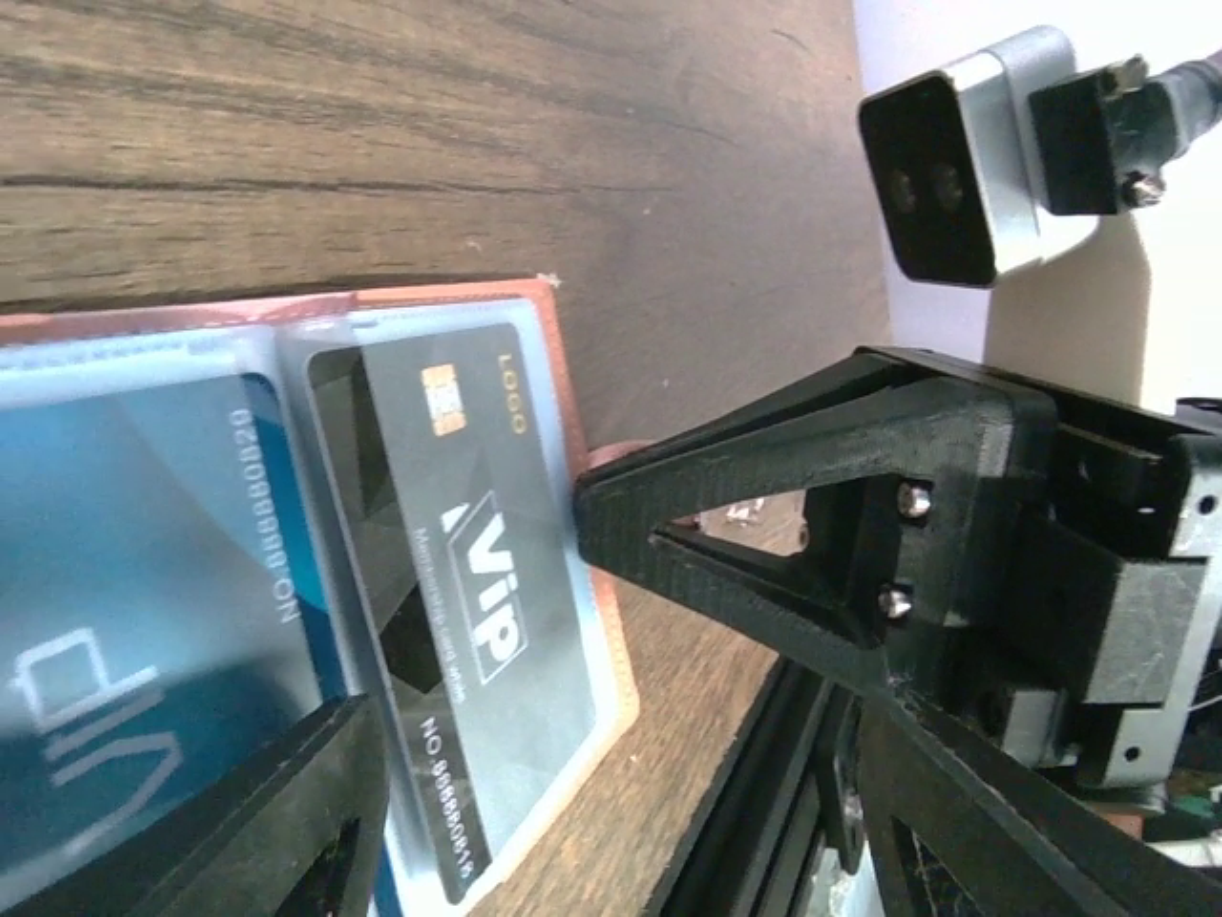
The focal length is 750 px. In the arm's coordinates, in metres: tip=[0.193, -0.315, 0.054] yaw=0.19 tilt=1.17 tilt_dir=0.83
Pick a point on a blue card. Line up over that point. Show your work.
Blue card: at (115, 633)
Going straight down, the gripper lands at: (424, 716)
Gap right in the picture ≈ -0.044 m
Gap up in the picture ≈ 0.015 m
Picture right, in the arm's axes = (cos(yaw), sin(yaw)) = (cos(0.19), sin(0.19)) = (0.982, 0.189)
Picture up, in the arm's axes = (-sin(yaw), cos(yaw)) = (-0.189, 0.982)
Move = gap right × picture right + gap up × picture up = -0.044 × (0.982, 0.189) + 0.015 × (-0.189, 0.982) = (-0.046, 0.006) m
New position = tip + move = (0.193, -0.315) + (-0.046, 0.006) = (0.147, -0.309) m
Distance to move = √((-0.046)² + 0.006²) = 0.046 m
Lined up before the move (within 0.02 m)? 0.046 ≥ 0.02, so no
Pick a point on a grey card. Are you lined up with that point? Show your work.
Grey card: at (478, 612)
Going straight down, the gripper lands at: (424, 716)
Gap right in the picture ≈ 0.012 m
Gap up in the picture ≈ 0.014 m
Picture right, in the arm's axes = (cos(yaw), sin(yaw)) = (cos(0.19), sin(0.19)) = (0.982, 0.189)
Picture up, in the arm's axes = (-sin(yaw), cos(yaw)) = (-0.189, 0.982)
Move = gap right × picture right + gap up × picture up = 0.012 × (0.982, 0.189) + 0.014 × (-0.189, 0.982) = (0.009, 0.016) m
New position = tip + move = (0.193, -0.315) + (0.009, 0.016) = (0.202, -0.299) m
Distance to move = √(0.009² + 0.016²) = 0.018 m
Lined up (within 0.02 m)? 0.018 < 0.02, so yes
